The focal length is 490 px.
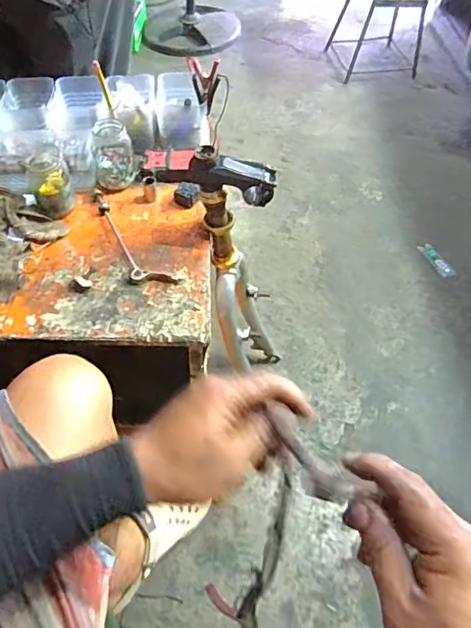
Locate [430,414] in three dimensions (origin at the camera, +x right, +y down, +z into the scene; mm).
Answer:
(374, 177, 1117)

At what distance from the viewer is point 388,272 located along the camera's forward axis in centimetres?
128.5

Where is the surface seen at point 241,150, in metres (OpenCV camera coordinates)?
(0.017, -0.525, 1.513)

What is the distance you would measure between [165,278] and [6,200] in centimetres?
28.6

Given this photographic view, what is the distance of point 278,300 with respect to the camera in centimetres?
123.5

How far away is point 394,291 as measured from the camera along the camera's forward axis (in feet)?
4.13

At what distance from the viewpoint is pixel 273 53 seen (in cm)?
186.2

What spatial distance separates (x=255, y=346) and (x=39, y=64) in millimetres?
806

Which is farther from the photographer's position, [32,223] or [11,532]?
[32,223]

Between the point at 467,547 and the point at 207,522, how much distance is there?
2.236 ft

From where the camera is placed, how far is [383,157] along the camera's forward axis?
1.62 m

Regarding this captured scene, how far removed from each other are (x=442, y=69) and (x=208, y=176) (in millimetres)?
1691

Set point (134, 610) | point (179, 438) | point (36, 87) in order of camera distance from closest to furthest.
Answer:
1. point (179, 438)
2. point (36, 87)
3. point (134, 610)

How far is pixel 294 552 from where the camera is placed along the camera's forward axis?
38.28 inches

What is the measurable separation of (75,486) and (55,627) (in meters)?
0.15

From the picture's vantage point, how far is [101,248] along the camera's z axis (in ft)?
2.28

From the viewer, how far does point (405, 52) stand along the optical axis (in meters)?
1.88

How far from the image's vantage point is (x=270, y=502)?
1.00 metres

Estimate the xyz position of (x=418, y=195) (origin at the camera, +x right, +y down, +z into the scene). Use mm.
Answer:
(547, -378, 1558)

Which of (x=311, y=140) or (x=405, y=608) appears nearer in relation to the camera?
(x=405, y=608)

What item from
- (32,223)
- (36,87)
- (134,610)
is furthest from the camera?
(134,610)

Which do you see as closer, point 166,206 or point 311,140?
point 166,206

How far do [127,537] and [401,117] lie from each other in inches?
59.62
